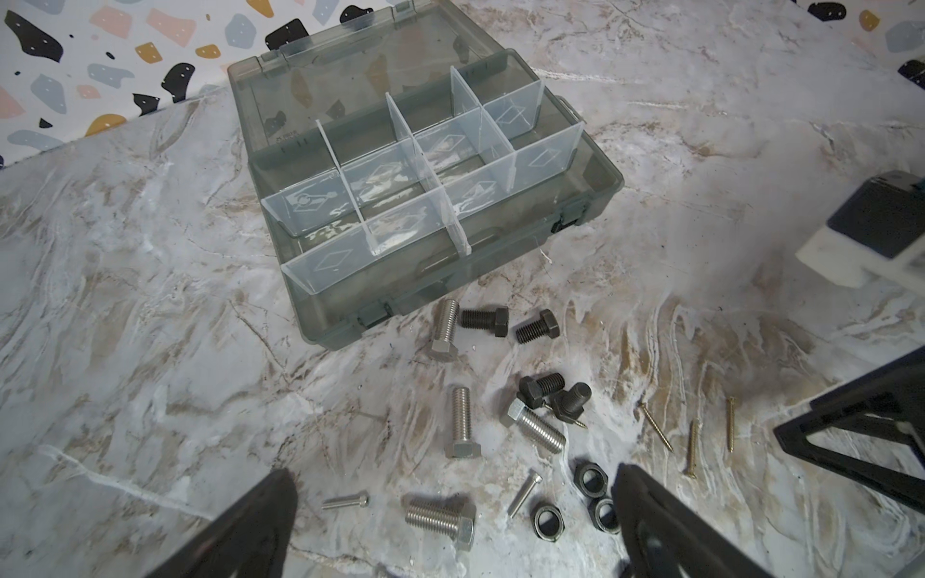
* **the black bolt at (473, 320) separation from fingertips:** 0.195 meters.
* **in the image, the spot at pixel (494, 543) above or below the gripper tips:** Below.
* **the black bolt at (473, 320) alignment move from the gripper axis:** Right by 0.018 meters; down by 0.052 meters.
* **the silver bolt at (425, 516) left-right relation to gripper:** Left.
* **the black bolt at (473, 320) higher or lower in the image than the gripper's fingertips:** Higher.
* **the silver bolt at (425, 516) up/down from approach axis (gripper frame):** Down by 0.143 meters.
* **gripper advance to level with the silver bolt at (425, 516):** 0.084 meters.
